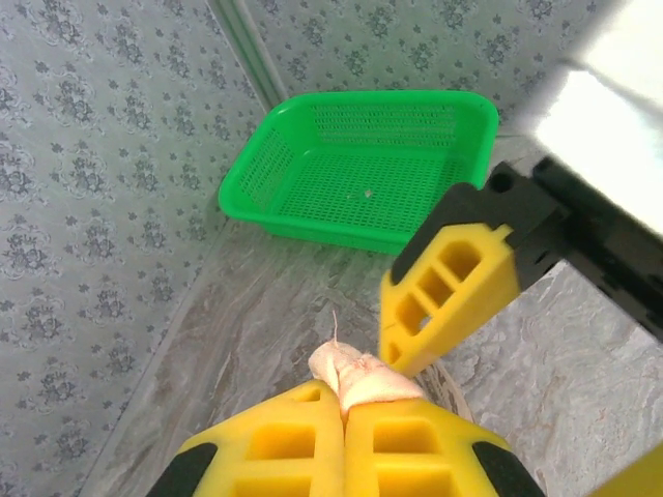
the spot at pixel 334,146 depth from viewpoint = 730 millimetres
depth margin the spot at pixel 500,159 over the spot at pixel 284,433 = 541 millimetres
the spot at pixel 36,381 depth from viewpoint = 475 millimetres
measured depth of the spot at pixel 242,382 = 534 millimetres
